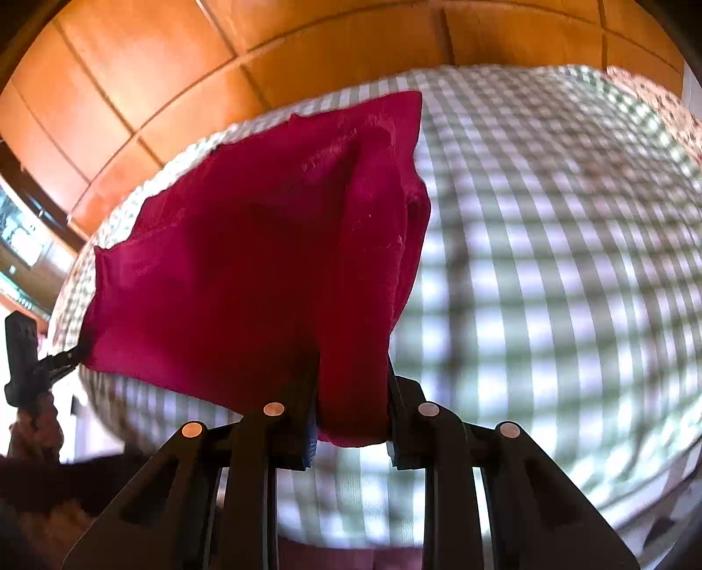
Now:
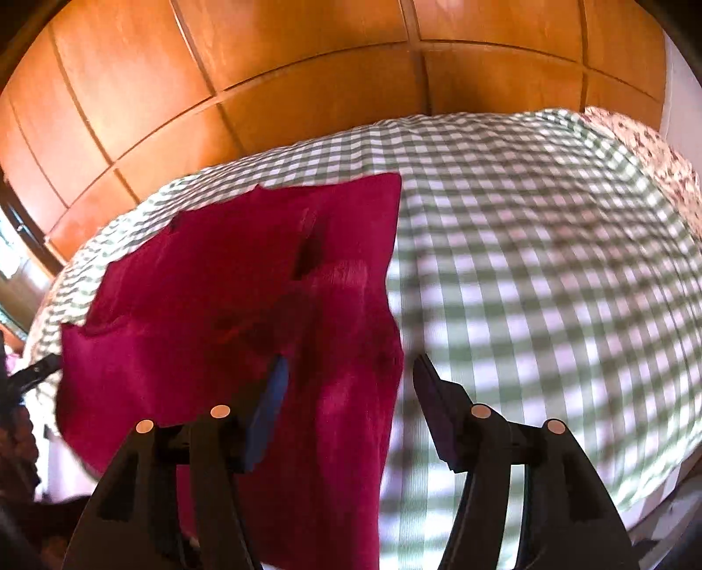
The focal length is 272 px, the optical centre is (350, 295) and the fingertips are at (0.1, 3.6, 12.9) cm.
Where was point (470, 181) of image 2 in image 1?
[498, 119]
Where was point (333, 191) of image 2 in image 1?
[364, 107]
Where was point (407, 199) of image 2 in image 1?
[438, 131]
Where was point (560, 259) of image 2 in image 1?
[592, 189]
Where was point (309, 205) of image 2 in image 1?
[343, 119]
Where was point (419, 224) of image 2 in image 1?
[452, 151]
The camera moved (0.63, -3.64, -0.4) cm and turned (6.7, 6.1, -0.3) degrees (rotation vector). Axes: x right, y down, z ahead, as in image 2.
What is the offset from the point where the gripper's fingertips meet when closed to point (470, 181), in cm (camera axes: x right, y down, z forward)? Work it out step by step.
Match in image 1: (498, 119)
Lens distortion: too large to triangulate
Depth by eye ≈ 24.6 cm
Right of the camera ≈ 12.5 cm
Down from the camera ≈ -11.8 cm
From the fingertips = (right, down, depth) - fingertips = (12.5, -11.8, 24.6) - (0.1, 3.6, 12.9) = (12.4, -15.4, 11.7) cm
Between the fingers? no
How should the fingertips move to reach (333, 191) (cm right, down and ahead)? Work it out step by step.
Match in image 1: (364, 107)
Lens distortion: too large to triangulate
Depth by eye ≈ 25.4 cm
Right of the camera ≈ -1.7 cm
Down from the camera ≈ -10.2 cm
From the fingertips = (right, down, depth) - fingertips = (-1.7, -10.2, 25.4) - (0.1, 3.6, 12.9) = (-1.8, -13.8, 12.5) cm
Between the fingers? no
